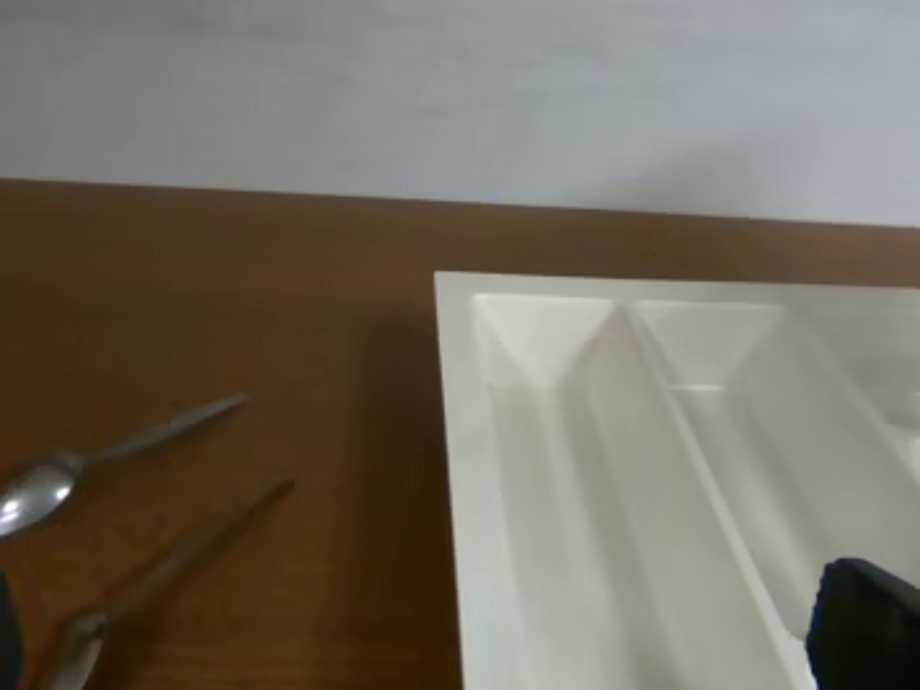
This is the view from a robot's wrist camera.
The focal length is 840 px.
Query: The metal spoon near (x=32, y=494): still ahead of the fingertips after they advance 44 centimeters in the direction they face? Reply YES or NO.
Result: NO
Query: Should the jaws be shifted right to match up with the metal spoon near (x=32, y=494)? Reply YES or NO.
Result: NO
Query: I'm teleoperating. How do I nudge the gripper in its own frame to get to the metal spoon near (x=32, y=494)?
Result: 15.1 centimeters left, 13.5 centimeters down, 18.9 centimeters forward
